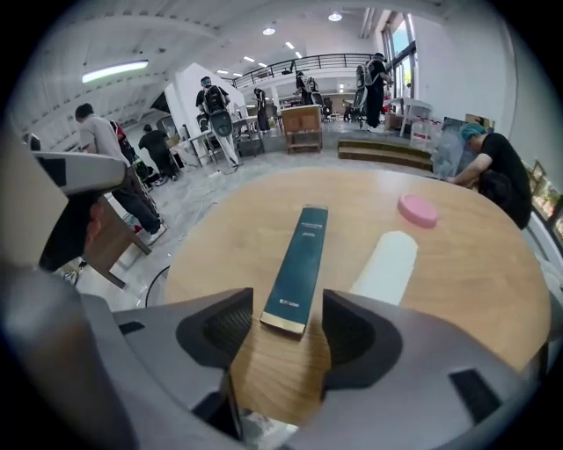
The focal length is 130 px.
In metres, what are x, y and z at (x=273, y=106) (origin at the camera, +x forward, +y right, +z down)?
(2.732, -0.310, -3.053)

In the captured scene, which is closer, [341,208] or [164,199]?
[341,208]

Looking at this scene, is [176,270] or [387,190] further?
[387,190]

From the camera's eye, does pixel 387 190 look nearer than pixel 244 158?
Yes

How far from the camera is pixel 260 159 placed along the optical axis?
2.190m

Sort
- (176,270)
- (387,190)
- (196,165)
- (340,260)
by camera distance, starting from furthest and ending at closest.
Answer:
(196,165) → (387,190) → (176,270) → (340,260)

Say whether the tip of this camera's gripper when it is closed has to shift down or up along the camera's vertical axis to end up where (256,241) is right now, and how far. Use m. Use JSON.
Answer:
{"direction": "up", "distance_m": 0.029}

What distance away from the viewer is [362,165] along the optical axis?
1.445 meters

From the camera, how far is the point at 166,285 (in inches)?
6.45

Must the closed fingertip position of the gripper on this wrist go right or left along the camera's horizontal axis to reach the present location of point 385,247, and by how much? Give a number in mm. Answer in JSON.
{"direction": "right", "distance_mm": 131}

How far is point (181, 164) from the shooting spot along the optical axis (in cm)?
282.0

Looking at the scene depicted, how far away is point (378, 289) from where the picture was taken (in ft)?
0.356

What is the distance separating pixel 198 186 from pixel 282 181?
6.591 ft

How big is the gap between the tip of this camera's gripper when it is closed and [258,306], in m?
0.048

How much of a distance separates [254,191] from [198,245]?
0.185m

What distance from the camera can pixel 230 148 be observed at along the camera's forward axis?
2.008 m

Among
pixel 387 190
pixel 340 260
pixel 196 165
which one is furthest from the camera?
pixel 196 165

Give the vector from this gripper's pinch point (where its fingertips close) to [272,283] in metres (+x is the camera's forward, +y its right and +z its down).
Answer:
(0.042, -0.008, 0.015)

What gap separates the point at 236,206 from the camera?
29.0 centimetres

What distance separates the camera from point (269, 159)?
210.6cm

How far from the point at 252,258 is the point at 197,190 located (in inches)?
79.03

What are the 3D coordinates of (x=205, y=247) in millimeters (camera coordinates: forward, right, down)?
(210, -139, 38)

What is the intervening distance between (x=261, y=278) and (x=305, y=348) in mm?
91

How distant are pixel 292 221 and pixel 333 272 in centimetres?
10.8

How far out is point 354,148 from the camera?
167.8cm

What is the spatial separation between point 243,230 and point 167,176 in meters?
4.406

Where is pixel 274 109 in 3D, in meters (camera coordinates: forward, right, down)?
(2.781, -0.289, -3.003)
